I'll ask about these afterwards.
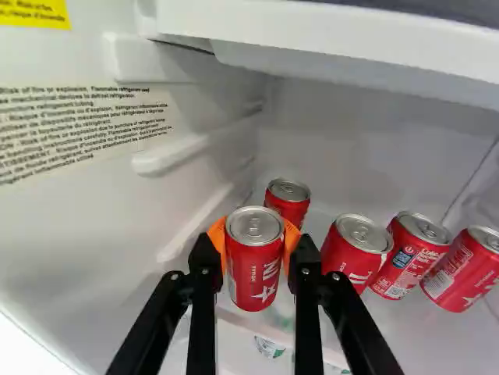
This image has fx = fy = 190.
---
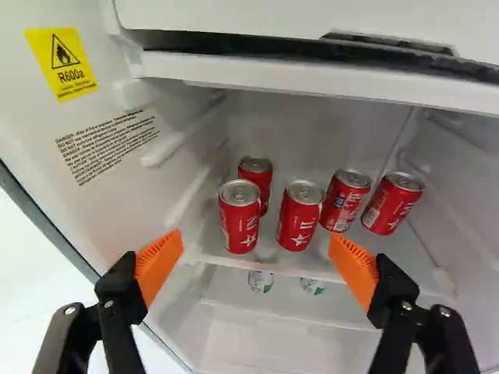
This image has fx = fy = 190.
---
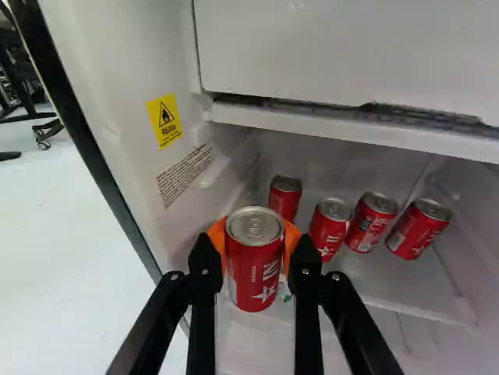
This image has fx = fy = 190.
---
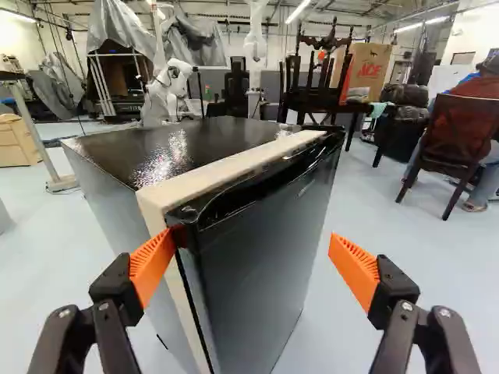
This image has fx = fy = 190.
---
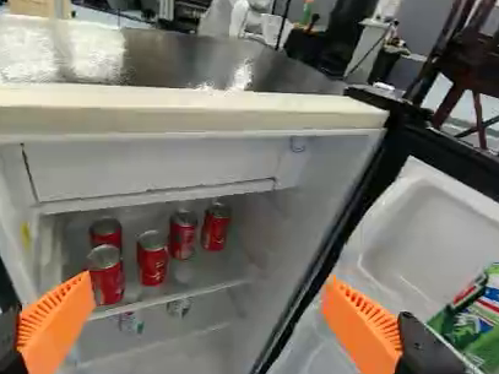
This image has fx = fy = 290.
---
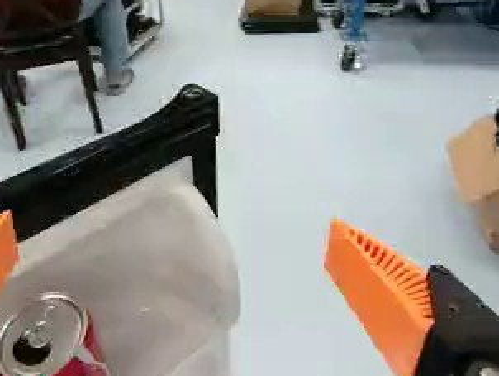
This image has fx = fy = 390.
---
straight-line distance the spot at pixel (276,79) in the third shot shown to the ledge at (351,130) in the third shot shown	7 cm
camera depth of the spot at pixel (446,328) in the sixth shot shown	13 cm
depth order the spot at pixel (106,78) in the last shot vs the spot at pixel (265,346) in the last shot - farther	the spot at pixel (106,78) in the last shot
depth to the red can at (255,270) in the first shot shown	16 cm
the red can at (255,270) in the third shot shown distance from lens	17 cm
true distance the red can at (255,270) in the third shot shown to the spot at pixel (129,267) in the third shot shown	77 cm
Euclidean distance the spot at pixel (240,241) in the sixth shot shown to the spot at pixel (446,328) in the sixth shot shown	115 cm
